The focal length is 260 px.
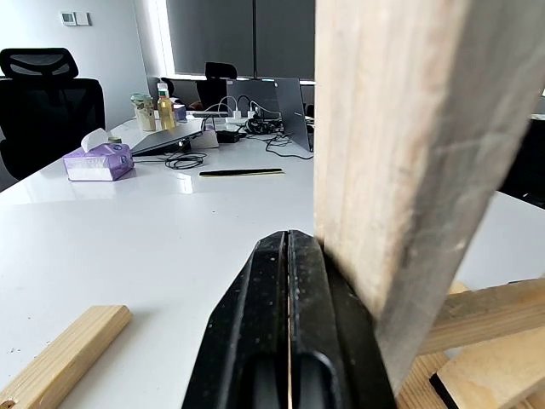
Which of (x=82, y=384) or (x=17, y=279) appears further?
(x=17, y=279)

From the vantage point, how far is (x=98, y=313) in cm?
24.0

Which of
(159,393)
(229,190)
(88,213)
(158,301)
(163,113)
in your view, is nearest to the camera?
(159,393)

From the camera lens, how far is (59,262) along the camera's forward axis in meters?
0.329

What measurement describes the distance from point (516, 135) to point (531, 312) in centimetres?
10.8

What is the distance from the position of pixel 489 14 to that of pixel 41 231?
0.535 m

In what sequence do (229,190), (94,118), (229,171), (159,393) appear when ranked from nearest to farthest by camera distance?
(159,393) → (229,190) → (229,171) → (94,118)

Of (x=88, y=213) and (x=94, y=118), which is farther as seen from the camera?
(x=94, y=118)

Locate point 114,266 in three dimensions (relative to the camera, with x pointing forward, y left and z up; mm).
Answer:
(328, 212, -57)

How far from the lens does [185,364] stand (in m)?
0.218

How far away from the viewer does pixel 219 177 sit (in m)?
0.648

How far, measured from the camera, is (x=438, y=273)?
2.45 inches

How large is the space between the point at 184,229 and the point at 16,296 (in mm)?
201

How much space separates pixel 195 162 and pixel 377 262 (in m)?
0.763

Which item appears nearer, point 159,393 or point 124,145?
point 159,393

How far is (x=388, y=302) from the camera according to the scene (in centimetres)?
6.3

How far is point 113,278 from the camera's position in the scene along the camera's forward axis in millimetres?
308

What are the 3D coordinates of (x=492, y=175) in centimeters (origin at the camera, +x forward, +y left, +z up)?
(5.0, -4.1, 0.9)

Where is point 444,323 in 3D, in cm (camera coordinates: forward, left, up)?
(9.5, -5.9, -3.7)

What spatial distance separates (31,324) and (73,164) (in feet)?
1.476

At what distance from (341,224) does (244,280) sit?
3.1 cm

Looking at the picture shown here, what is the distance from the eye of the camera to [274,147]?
968mm

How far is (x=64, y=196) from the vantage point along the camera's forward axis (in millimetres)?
508
